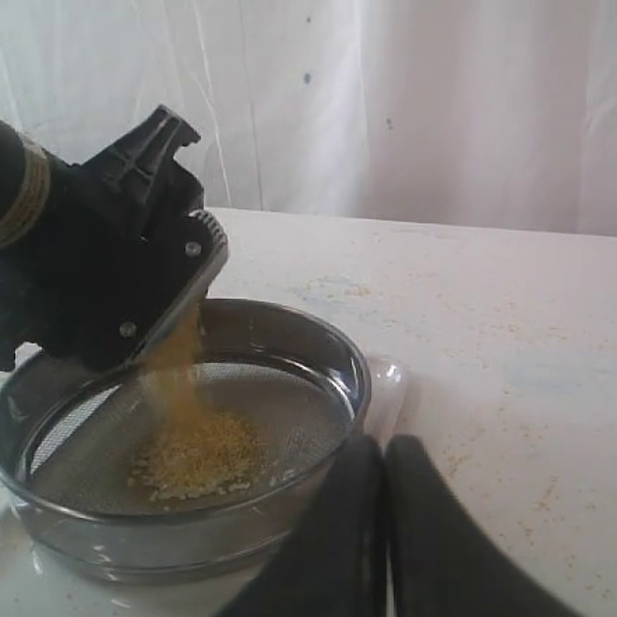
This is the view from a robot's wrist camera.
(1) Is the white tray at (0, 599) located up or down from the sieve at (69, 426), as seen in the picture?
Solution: down
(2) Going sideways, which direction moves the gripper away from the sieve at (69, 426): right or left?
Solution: right
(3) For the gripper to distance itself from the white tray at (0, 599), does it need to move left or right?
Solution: right
